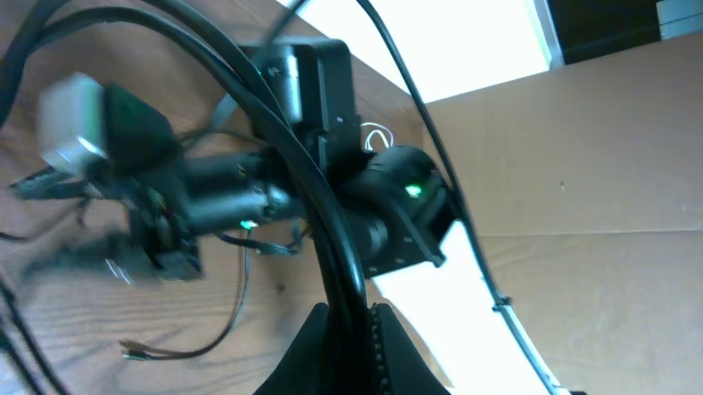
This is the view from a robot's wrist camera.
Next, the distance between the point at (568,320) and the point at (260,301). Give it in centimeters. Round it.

71 cm or so.

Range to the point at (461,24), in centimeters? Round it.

Around 71 cm.

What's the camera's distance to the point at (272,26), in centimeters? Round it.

I'd estimate 61 cm.

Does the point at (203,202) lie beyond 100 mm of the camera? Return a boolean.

true

